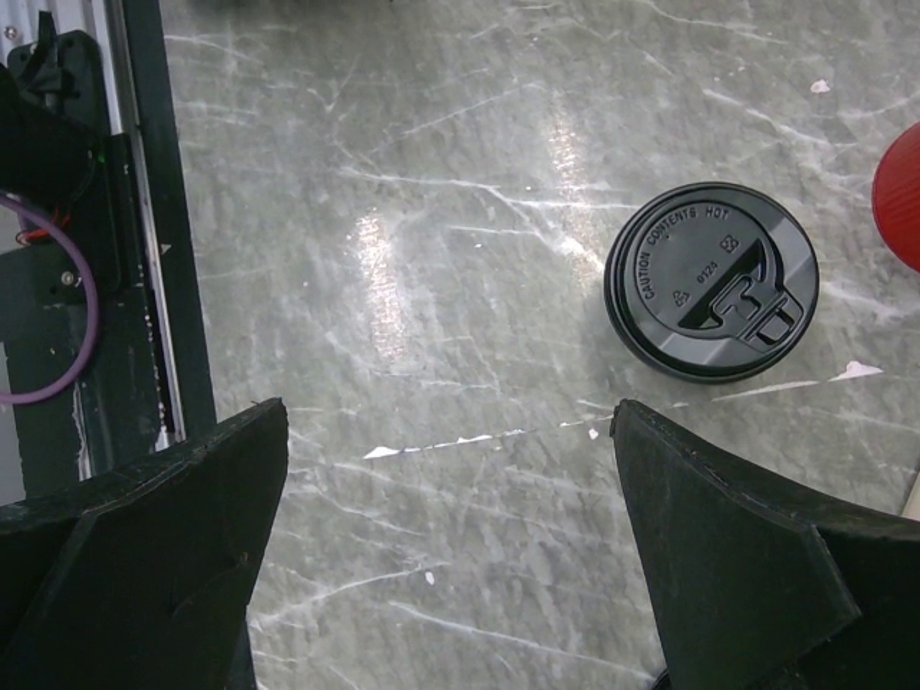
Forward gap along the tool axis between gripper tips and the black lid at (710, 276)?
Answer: 0.097 meters forward.
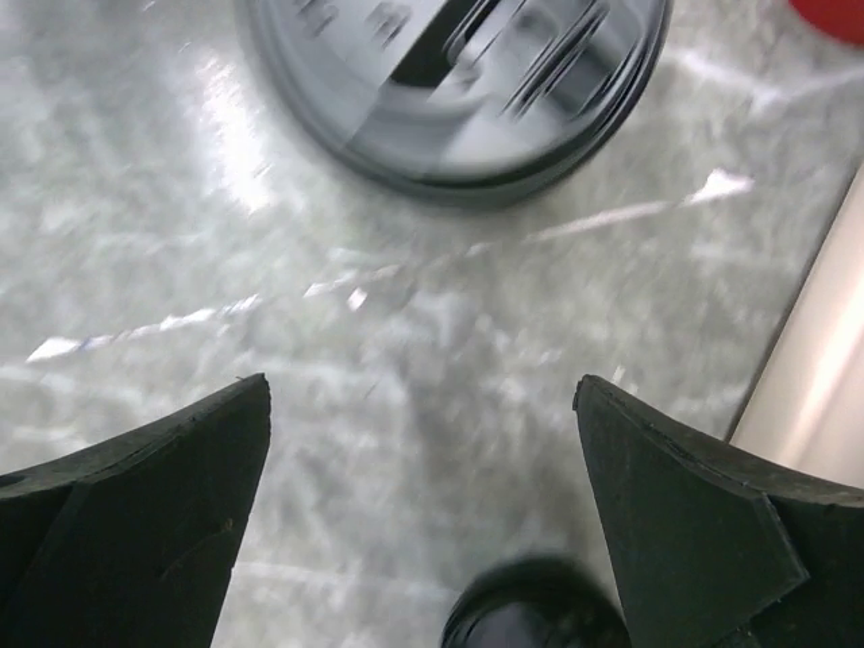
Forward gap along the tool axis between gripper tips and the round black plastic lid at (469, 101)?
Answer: 0.020 meters forward.
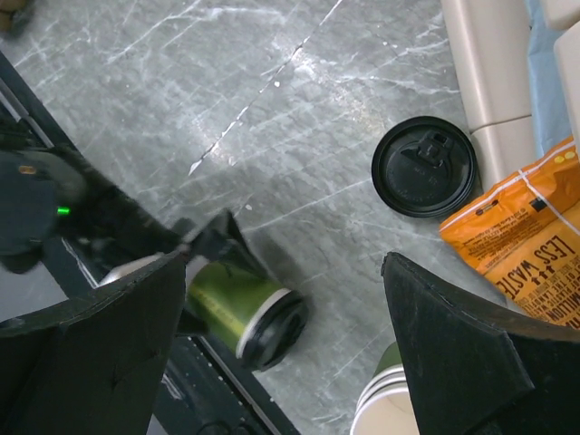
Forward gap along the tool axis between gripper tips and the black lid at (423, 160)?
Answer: 0.174 meters forward.
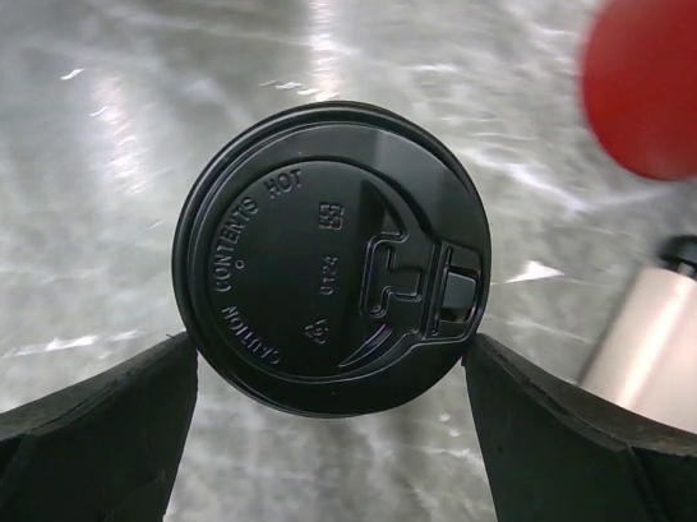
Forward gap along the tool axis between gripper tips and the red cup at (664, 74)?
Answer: 0.107 meters forward.
